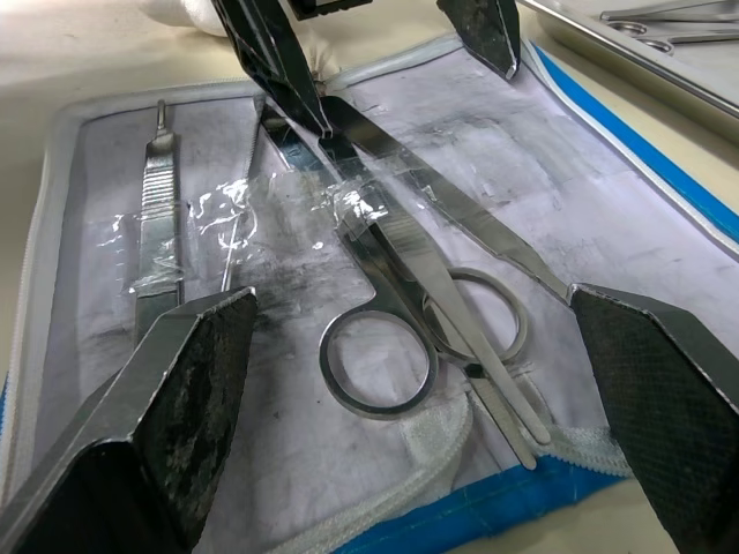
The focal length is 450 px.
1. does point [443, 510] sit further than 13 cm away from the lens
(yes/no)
no
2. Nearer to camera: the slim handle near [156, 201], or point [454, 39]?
the slim handle near [156, 201]
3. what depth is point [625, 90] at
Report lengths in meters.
0.171 m
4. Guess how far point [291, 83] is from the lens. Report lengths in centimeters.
13.8 cm
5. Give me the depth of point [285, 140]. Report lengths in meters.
0.147 m
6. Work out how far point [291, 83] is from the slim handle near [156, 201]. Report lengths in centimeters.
5.4 cm
